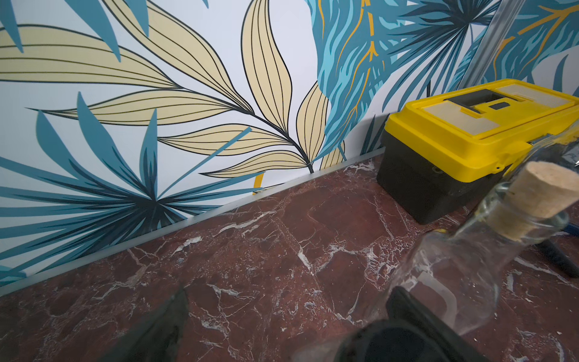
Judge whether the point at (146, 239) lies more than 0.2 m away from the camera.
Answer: Yes
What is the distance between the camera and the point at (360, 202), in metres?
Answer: 0.450
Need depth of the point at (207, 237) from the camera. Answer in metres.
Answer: 0.391
